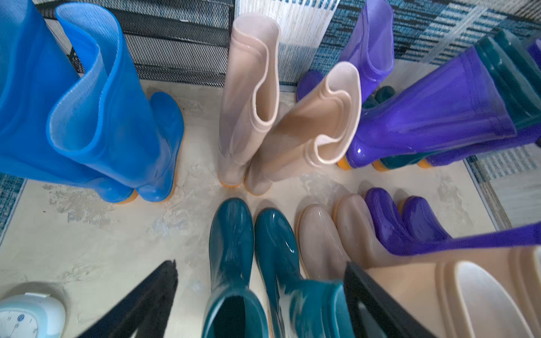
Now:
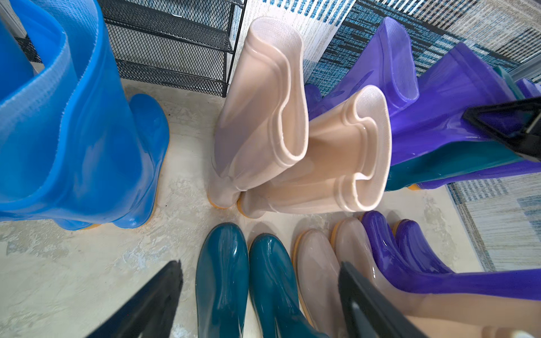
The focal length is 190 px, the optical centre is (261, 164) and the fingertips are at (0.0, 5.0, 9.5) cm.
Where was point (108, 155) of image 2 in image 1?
[132, 139]
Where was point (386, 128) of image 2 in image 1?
[357, 98]
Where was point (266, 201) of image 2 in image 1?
[262, 174]
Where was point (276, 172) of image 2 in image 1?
[258, 141]
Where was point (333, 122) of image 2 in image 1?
[314, 99]
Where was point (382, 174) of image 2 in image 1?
[349, 136]
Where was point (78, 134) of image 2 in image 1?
[109, 118]
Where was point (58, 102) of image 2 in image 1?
[96, 94]
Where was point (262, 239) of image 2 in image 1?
[266, 212]
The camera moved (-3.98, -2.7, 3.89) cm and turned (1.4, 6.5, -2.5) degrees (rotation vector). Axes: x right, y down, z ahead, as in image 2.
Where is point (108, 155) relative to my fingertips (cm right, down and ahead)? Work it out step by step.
Same point in image 1: (132, 139)
Lens distortion: small, but non-square pixels can throw off triangulation
Depth by eye ≈ 14.8 cm
Right of the camera = (x - centre x) × depth / focal length = (108 - 261) × 14.8 / 190 = -11.9 cm
Down from the camera = (y - centre y) × depth / focal length = (155 - 164) × 14.8 / 190 = -0.7 cm
Offset = (right, down, depth) - fingertips = (-11.9, -0.7, 14.8) - (0.0, 5.0, 9.5) = (-11.9, -5.7, 5.3) cm
Would the fingertips close on that exact spot? no
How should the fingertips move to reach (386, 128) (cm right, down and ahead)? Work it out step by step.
Same point in image 1: (357, 98)
Lens distortion: small
Without the rotation = (357, 98) rotated by (-1.4, -6.5, 2.5) degrees = (333, 110)
Disparity in x = 333 - 386 = -53 px
Pixels from centre = 333 - 261 = 72 px
Depth = (focal length × move right - pixels from centre × move ahead) / disparity = (190 × (-3.98) - 72 × 3.89) / (-53) = (-756.2 - 280.08) / (-53) = -1036.28 / (-53) = 19.6 cm
Right of the camera ≈ 12.9 cm
Down from the camera ≈ -3.5 cm
Offset = (right, down, depth) - fingertips = (12.9, -3.5, 19.6) - (0.0, 5.0, 9.5) = (12.9, -8.5, 10.1) cm
Would the fingertips close on that exact spot? no
